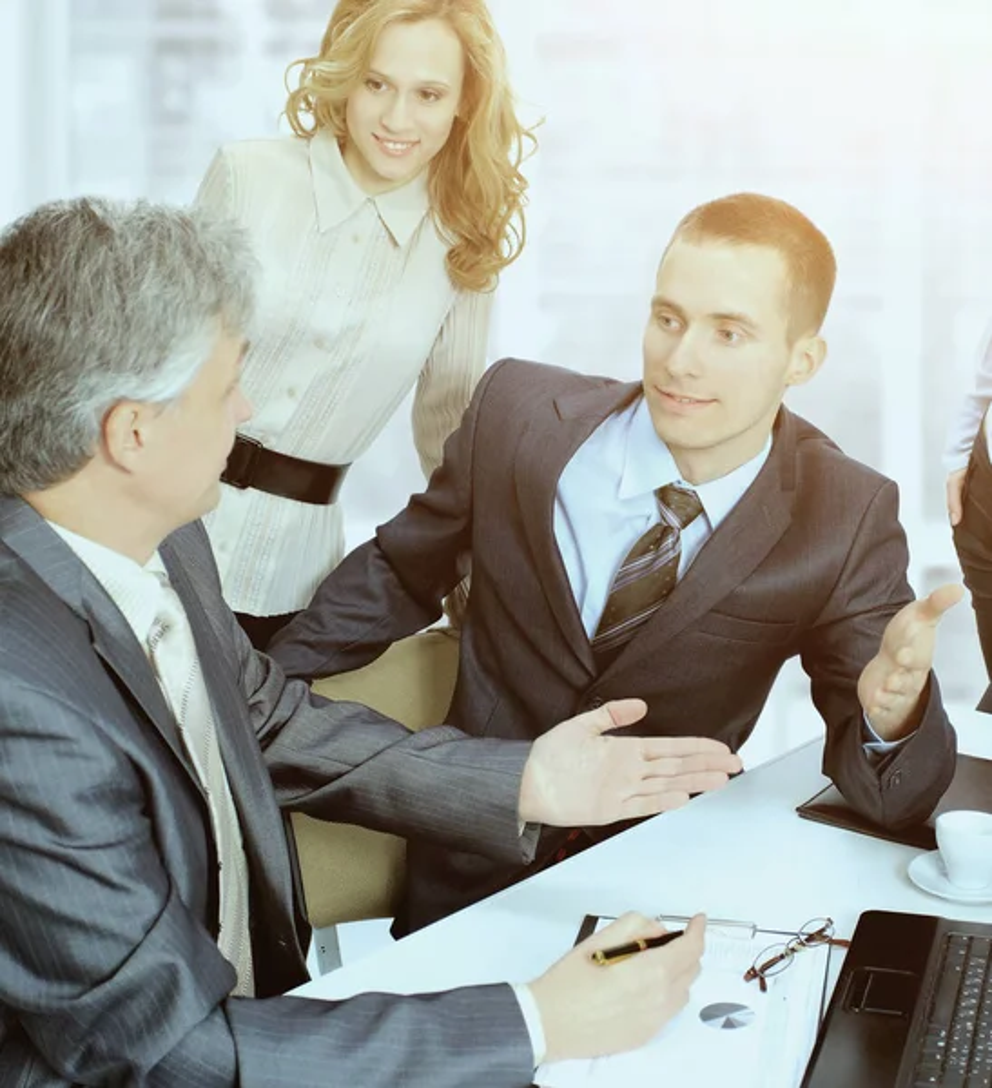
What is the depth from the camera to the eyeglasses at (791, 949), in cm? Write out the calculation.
Edges: (743, 980), (833, 932)
True span across the line of sight ≈ 9.2 cm
Span in pixels = sqrt((833 - 743)^2 + (980 - 932)^2) = 102 px
Focal length ≈ 1570 px
Distance from the camera = focal length * true span / span in pixels = 1570 * 9.2 / 102 = 141.6 cm
